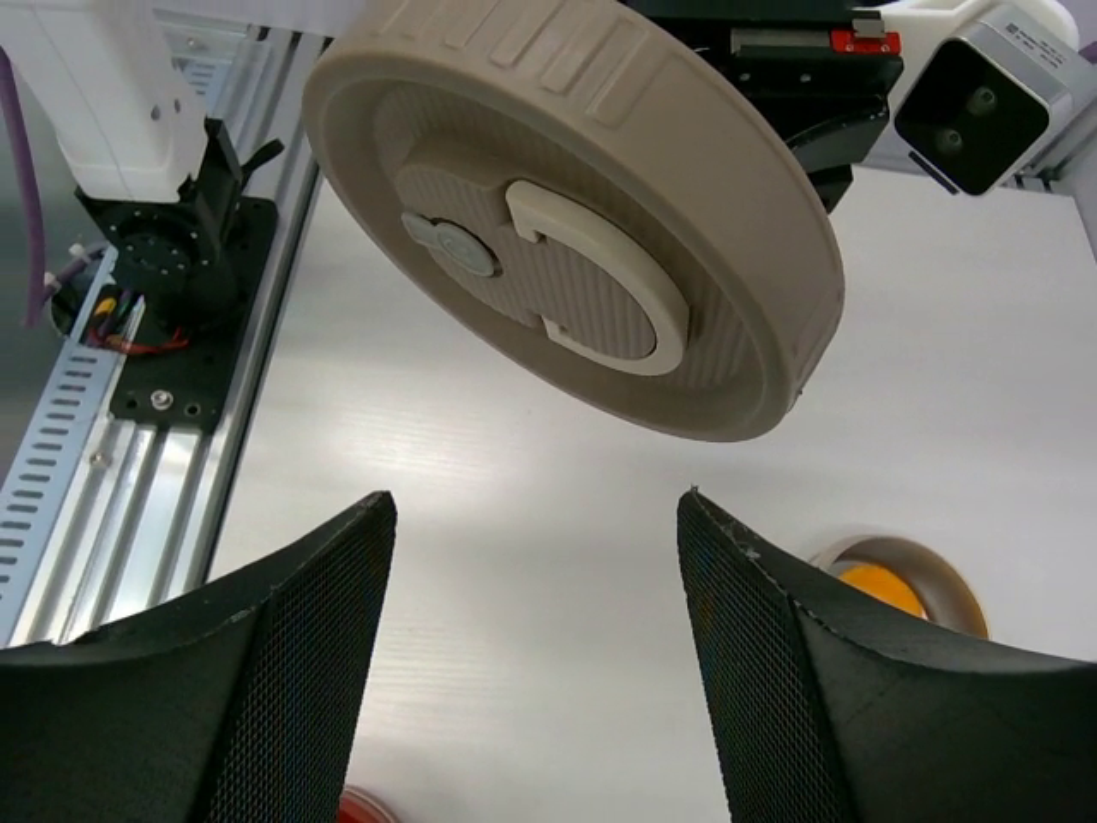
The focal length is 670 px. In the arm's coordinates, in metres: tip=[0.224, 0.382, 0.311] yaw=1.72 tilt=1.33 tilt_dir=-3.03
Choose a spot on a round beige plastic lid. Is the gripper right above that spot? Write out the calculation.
Round beige plastic lid: pixel (554, 167)
Where the gripper would land: (470, 659)
Error right in the image ≈ -0.004 m
Error up in the image ≈ 0.038 m
Image right, in the arm's axes = (cos(yaw), sin(yaw)) = (cos(1.72), sin(1.72)) = (-0.149, 0.989)
Image up, in the arm's axes = (-sin(yaw), cos(yaw)) = (-0.989, -0.149)
Move = error right × image right + error up × image up = -0.004 × (-0.149, 0.989) + 0.038 × (-0.989, -0.149) = (-0.037, -0.010) m
Goal = tip + move = (0.224, 0.382) + (-0.037, -0.010) = (0.187, 0.372) m
Distance to move = √((-0.037)² + (-0.010)²) = 0.038 m
Lined up (within 0.02 m)? 0.038 ≥ 0.02, so no
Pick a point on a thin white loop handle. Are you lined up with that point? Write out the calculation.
Thin white loop handle: pixel (542, 213)
Where the gripper would land: (470, 659)
Error right in the image ≈ -0.006 m (measured in the arm's xy plane; from this camera angle, the point appears right of the landing spot)
Error up in the image ≈ 0.036 m
Image right, in the arm's axes = (cos(yaw), sin(yaw)) = (cos(1.72), sin(1.72)) = (-0.149, 0.989)
Image up, in the arm's axes = (-sin(yaw), cos(yaw)) = (-0.989, -0.149)
Move = error right × image right + error up × image up = -0.006 × (-0.149, 0.989) + 0.036 × (-0.989, -0.149) = (-0.035, -0.011) m
Goal = tip + move = (0.224, 0.382) + (-0.035, -0.011) = (0.189, 0.371) m
Distance to move = √((-0.035)² + (-0.011)²) = 0.037 m
Lined up (within 0.02 m)? 0.037 ≥ 0.02, so no
